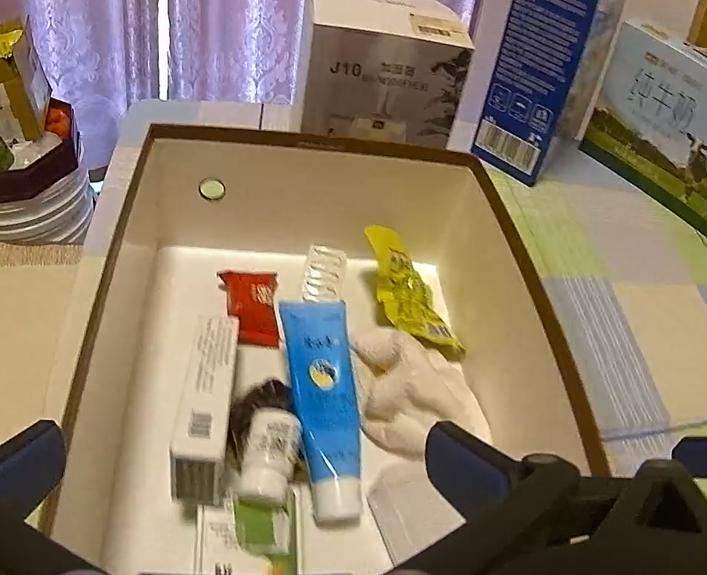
Is the surface at 213,7 farther from the camera than the surface at 348,544? (Y/N)
Y
Is the surface at 57,257 farther from the camera than the surface at 331,343? (Y/N)
Y
Is the surface at 582,352 farther from the camera than the surface at 533,176? (Y/N)
N
Tell me the distance from the viewpoint to the surface at 412,394. A rough figure will do.
32 cm
Based on this photo, what's the distance between the surface at 57,257 and the surface at 412,394? A rough figure will do.
65 cm
How far is the surface at 348,544 from the surface at 213,7? A rough figure will do.
134 cm
How far is the surface at 533,176 located from the surface at 582,352? A rough figure will do.
23 cm
